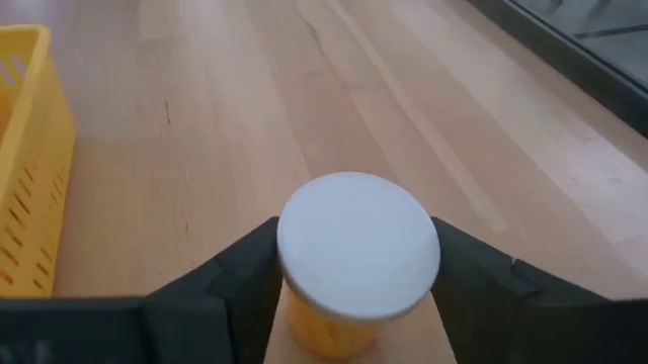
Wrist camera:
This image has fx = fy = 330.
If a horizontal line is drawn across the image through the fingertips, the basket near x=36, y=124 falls above it.
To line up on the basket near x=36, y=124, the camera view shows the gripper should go up.
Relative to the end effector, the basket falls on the left.
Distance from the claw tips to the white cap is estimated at 22 mm.
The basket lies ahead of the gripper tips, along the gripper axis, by 32 mm.
